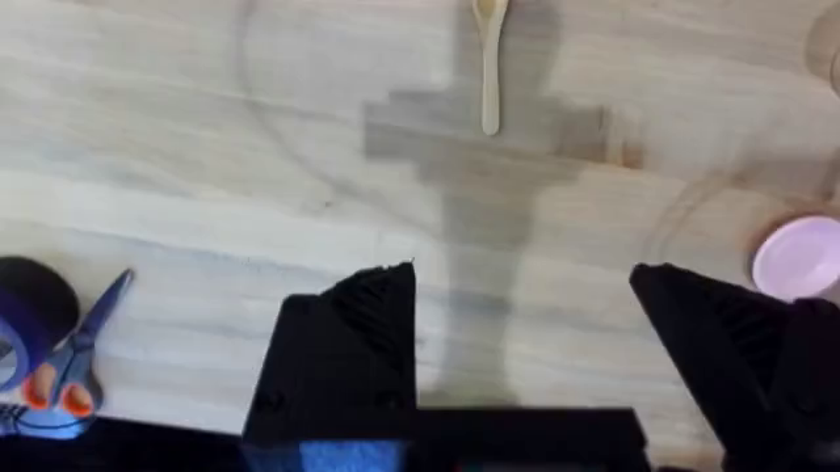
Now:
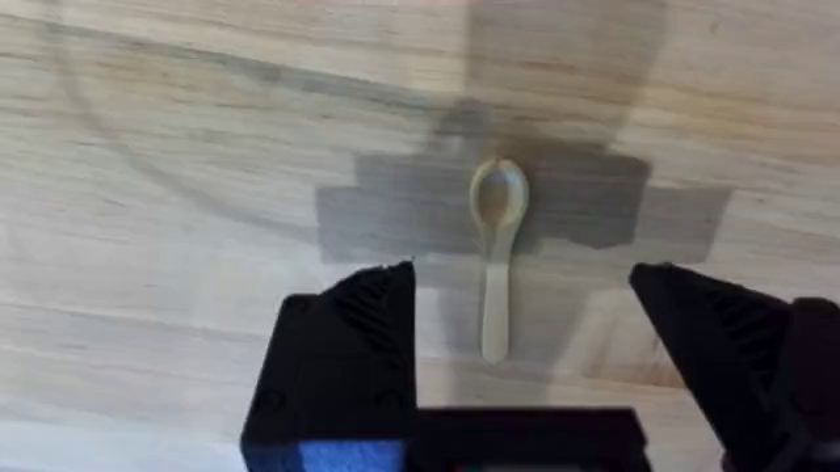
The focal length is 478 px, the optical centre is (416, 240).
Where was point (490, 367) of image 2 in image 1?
[486, 144]
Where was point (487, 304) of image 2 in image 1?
[484, 88]
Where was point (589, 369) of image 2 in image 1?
[555, 146]
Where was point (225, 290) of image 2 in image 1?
[314, 73]
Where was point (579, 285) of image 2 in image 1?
[544, 72]
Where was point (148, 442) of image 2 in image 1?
[246, 211]
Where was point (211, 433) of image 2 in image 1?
[291, 203]
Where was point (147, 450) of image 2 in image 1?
[244, 219]
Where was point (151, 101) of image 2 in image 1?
out of view
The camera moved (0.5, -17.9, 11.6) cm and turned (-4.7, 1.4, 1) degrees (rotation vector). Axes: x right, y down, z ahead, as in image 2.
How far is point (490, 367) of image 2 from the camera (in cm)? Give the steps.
In image 1: (486, 144)
Lens distortion: small
Without the rotation = (486, 144) rotated by (4.7, -1.4, -1) degrees = (473, 102)
Shift in y = 102 − 367 = -265 px
Pixels from centre = 102 − 240 = -138 px
Depth = (focal length × move down − pixels from centre × move ahead) ÷ shift = (478 × (-17.9) − (-138) × 11.6) ÷ (-265) = (-8556.2 − (-1600.8)) ÷ (-265) = -6955.4 ÷ (-265) = 26.2 cm
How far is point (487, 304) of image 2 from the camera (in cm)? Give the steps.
In image 1: (484, 88)
Lens distortion: small
Without the rotation = (484, 88) rotated by (4.7, -1.4, -1) degrees = (471, 43)
Shift in y = 43 − 304 = -261 px
Pixels from centre = 43 − 240 = -197 px
Depth = (focal length × move down − pixels from centre × move ahead) ÷ shift = (478 × (-17.9) − (-197) × 11.6) ÷ (-261) = (-8556.2 − (-2285.2)) ÷ (-261) = -6271 ÷ (-261) = 24.0 cm
